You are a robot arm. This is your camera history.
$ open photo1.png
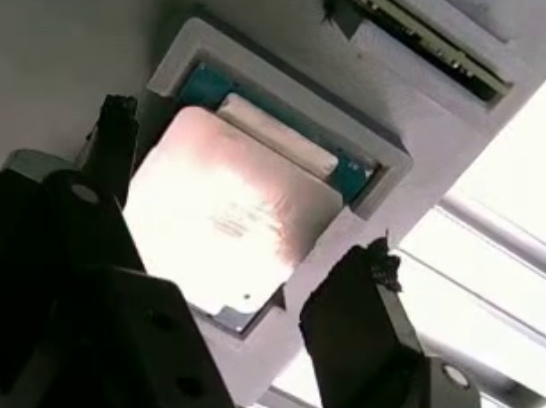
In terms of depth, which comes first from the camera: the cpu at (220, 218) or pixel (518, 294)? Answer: The cpu at (220, 218).
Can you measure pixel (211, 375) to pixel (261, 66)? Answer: 8.2 cm.
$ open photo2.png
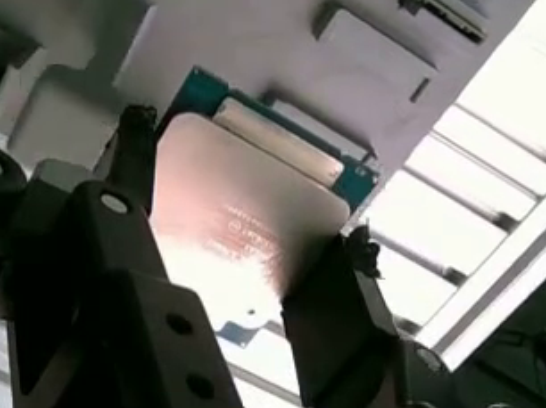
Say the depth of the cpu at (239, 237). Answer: 15.4 cm.
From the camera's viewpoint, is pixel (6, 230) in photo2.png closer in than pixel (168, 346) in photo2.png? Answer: No.
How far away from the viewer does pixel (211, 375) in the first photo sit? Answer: 8.1 cm.
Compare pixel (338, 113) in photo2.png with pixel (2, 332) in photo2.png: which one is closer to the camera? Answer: Pixel (338, 113) in photo2.png.
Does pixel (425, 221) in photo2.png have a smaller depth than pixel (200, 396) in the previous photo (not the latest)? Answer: No.
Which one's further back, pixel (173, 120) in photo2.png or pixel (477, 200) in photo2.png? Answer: Pixel (477, 200) in photo2.png.
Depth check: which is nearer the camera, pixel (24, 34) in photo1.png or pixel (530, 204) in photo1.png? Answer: Pixel (24, 34) in photo1.png.
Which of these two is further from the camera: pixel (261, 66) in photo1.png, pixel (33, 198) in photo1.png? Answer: Pixel (261, 66) in photo1.png.
